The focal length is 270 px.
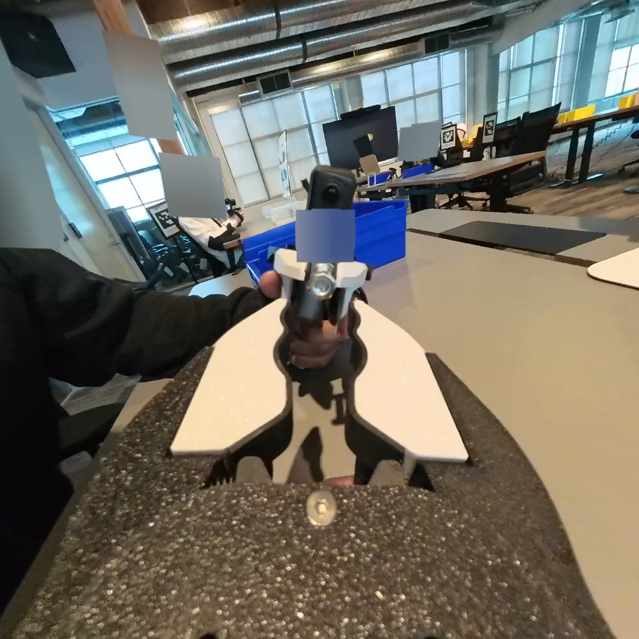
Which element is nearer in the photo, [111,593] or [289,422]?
[111,593]

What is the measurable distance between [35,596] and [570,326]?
44.3 centimetres

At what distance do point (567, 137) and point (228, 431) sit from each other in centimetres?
694.7

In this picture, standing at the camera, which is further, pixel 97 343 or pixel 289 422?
pixel 97 343

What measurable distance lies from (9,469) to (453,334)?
39.8 centimetres

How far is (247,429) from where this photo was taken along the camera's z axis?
66mm

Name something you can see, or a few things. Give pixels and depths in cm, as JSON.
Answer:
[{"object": "nut", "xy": [324, 281], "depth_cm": 14.0}]

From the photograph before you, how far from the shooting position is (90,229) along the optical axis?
122.43 inches

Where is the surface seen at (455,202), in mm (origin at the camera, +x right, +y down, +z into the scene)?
(1988, -1702, 3911)

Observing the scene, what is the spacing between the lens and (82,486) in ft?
0.757

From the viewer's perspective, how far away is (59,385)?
191.1 centimetres

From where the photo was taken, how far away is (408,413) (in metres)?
0.070

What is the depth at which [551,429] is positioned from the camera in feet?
0.564

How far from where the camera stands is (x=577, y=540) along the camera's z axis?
0.126 metres

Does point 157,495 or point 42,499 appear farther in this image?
point 42,499

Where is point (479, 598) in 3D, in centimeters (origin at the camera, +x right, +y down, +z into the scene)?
(2.3, 4.1, 3.9)

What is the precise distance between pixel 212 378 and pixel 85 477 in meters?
0.265

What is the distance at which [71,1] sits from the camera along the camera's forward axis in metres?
2.785
